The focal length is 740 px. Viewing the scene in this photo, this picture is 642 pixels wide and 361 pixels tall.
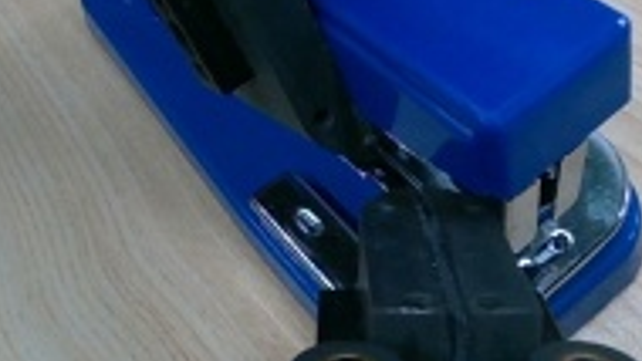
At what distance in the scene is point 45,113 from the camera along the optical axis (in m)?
0.171

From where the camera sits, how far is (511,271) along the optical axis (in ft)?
0.222

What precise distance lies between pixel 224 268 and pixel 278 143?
26 millimetres

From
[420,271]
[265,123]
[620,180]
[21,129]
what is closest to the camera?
[420,271]

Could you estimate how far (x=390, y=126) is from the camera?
0.301 feet

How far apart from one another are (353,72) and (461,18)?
0.015 m

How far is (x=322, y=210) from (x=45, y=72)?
91mm

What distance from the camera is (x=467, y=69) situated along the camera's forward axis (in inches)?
3.20

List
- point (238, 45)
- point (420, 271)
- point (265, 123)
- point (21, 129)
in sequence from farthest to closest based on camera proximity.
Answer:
1. point (21, 129)
2. point (265, 123)
3. point (238, 45)
4. point (420, 271)

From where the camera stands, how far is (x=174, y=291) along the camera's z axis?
139mm

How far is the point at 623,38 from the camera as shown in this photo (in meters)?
0.081

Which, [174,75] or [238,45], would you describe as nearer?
[238,45]

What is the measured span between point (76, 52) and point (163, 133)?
0.038 m

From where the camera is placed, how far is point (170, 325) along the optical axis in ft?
0.443

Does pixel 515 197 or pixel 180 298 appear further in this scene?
pixel 180 298

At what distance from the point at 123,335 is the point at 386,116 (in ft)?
0.236

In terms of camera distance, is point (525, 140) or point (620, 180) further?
point (620, 180)

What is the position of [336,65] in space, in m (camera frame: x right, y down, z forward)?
(0.002, -0.015, 0.096)

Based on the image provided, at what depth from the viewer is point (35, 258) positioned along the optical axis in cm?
14.8

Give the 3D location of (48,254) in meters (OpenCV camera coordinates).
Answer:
(-0.054, 0.015, 0.149)

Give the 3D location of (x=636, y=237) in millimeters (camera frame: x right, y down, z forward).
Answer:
(53, 10, 120)

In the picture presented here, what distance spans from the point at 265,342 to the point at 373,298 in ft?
0.225

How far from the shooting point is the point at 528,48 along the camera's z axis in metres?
0.081
